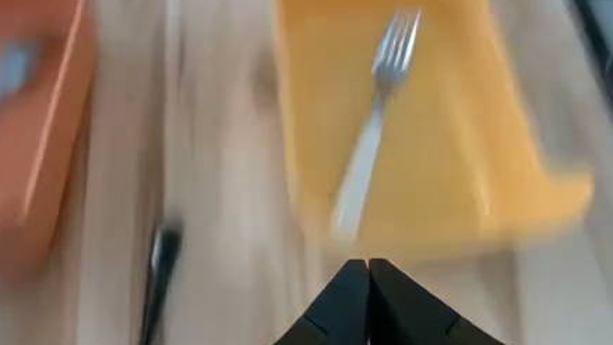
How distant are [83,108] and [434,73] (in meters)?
0.23

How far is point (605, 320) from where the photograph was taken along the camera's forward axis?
0.843ft

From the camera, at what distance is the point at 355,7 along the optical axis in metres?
0.33

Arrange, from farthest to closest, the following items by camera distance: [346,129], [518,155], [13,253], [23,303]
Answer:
[346,129] > [518,155] > [23,303] > [13,253]

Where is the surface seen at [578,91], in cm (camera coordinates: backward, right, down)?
(-33.0, 20.4, -6.1)

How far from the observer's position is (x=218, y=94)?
0.994 ft

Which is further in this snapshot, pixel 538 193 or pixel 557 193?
pixel 538 193

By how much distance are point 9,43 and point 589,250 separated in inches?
15.42

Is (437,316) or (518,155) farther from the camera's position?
(518,155)

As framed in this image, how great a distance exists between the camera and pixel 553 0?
367 mm

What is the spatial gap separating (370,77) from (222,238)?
0.487 feet

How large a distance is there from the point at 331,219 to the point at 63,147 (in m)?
0.15

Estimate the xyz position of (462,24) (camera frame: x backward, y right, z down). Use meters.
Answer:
(-0.314, 0.109, -0.102)

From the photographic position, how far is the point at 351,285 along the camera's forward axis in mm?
86

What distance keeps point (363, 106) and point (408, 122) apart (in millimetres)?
32

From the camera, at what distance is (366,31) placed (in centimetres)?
33.0

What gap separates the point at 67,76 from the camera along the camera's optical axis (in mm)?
244

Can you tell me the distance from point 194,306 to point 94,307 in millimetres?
52

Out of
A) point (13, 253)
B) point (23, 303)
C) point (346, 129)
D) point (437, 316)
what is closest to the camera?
point (437, 316)

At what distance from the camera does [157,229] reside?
10.26 inches

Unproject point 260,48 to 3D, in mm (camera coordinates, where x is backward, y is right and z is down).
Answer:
(-321, -31, -86)

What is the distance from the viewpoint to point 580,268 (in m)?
0.27
